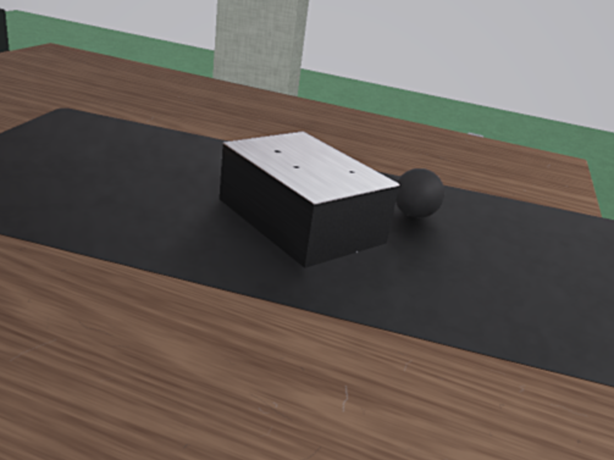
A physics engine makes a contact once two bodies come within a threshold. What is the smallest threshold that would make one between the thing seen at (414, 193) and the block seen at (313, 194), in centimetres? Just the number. 4
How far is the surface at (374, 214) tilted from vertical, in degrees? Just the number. 0
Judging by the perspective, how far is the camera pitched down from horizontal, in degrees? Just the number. 28
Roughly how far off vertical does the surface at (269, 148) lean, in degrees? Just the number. 89
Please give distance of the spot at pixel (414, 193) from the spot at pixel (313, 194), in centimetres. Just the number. 12
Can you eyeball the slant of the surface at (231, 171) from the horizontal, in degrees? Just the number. 90
